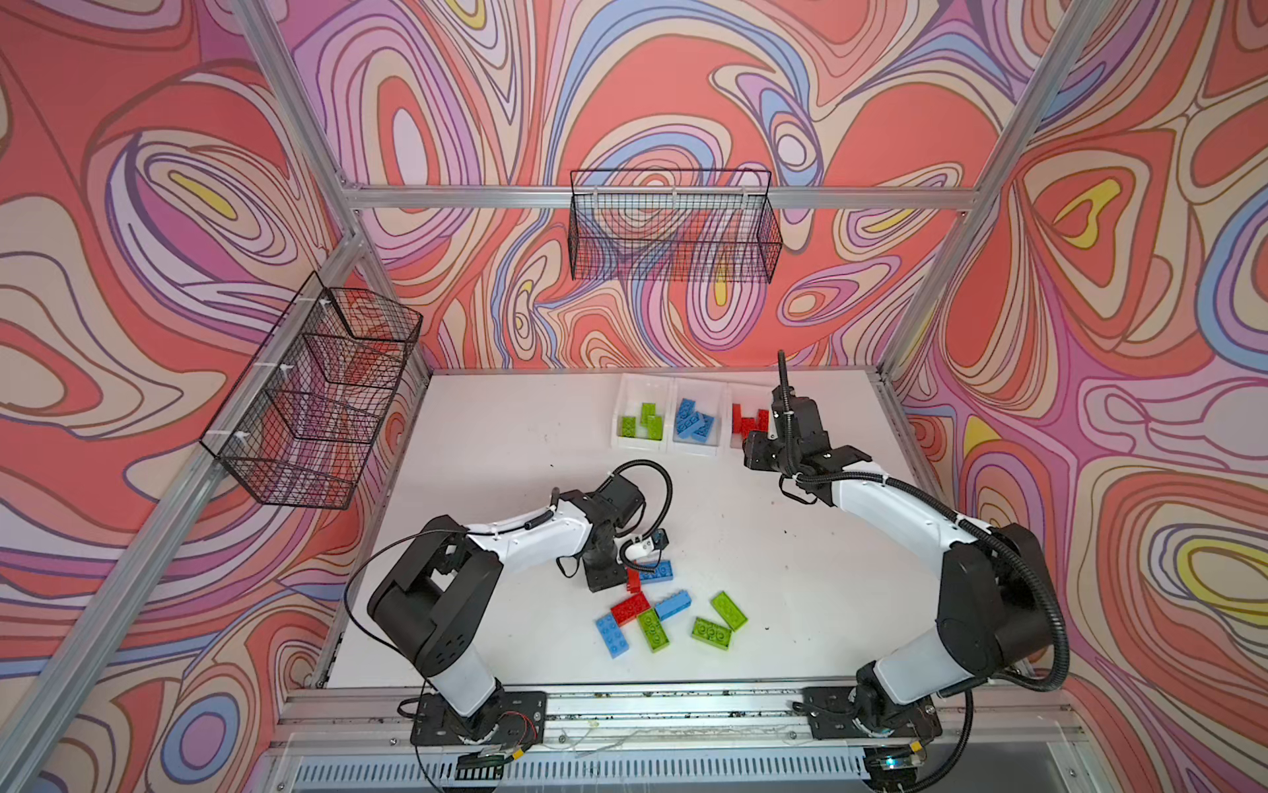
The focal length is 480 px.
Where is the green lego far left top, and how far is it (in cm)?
(650, 419), 111.8 cm
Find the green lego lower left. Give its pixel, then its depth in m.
(654, 425), 1.112 m
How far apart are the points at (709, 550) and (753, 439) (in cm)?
25.3
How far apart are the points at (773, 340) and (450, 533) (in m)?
0.971
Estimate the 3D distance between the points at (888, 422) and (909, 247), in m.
0.394
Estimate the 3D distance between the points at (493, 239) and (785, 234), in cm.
61.4
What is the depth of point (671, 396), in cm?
109.5
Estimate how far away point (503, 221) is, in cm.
98.5
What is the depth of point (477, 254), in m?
1.039
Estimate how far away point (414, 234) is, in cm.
99.4
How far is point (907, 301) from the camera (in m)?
1.145
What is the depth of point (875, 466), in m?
0.629
